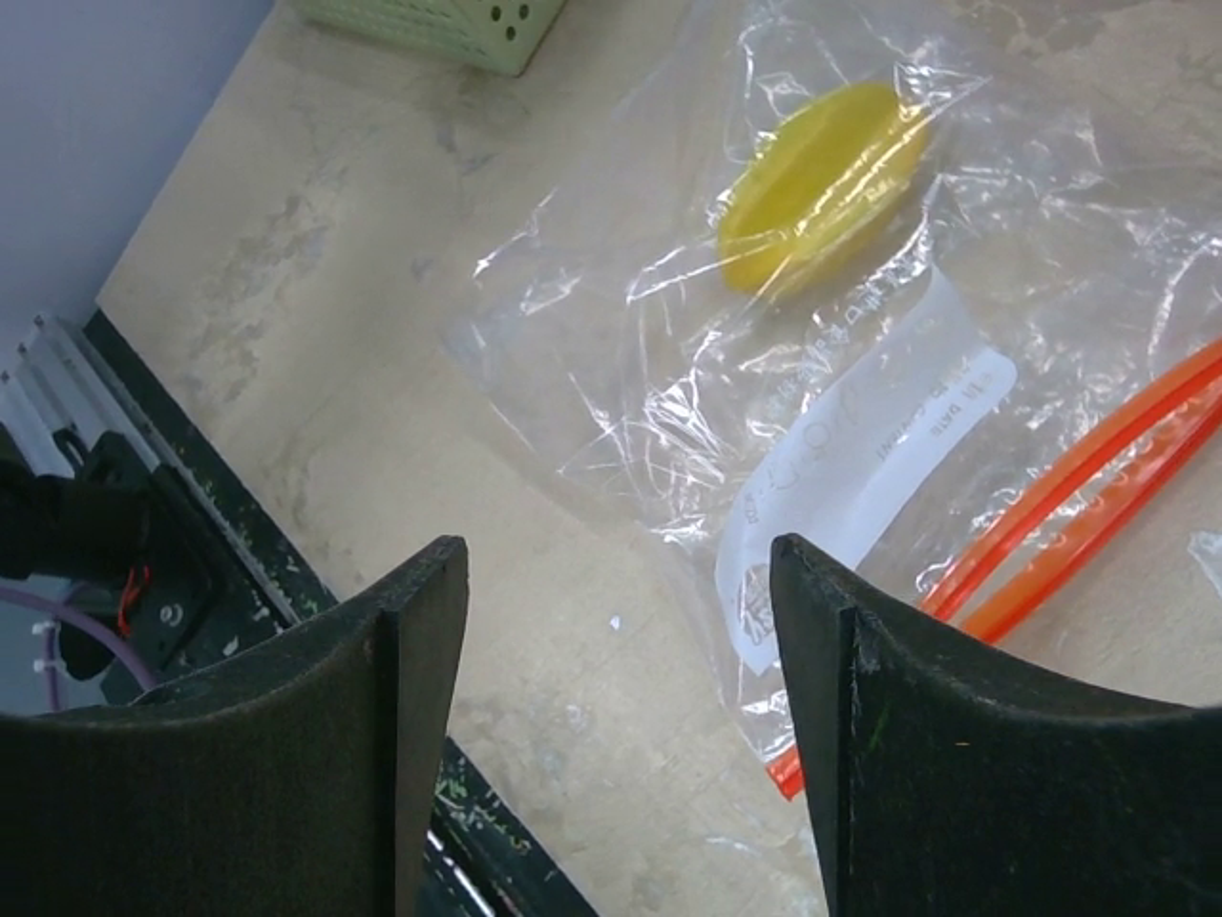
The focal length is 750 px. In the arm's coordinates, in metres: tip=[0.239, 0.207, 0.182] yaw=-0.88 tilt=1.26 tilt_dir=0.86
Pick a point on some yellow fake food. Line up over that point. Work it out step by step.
Yellow fake food: at (825, 186)
Spot straight below the gripper: (826, 631)
Offset right in the image: about 0.027 m
Offset up in the image: about 0.162 m
Image right, in the arm's axes = (cos(yaw), sin(yaw)) = (cos(-0.88), sin(-0.88)) = (0.637, -0.771)
Image up, in the arm's axes = (-sin(yaw), cos(yaw)) = (0.771, 0.637)
Move = offset right * image right + offset up * image up = 0.027 * (0.637, -0.771) + 0.162 * (0.771, 0.637) = (0.142, 0.082) m
Goal = tip + move = (0.239, 0.207) + (0.142, 0.082) = (0.381, 0.289) m
Length of the move = sqrt(0.142^2 + 0.082^2) = 0.164 m
Lined up to begin with (within 0.02 m)? 0.164 >= 0.02, so no
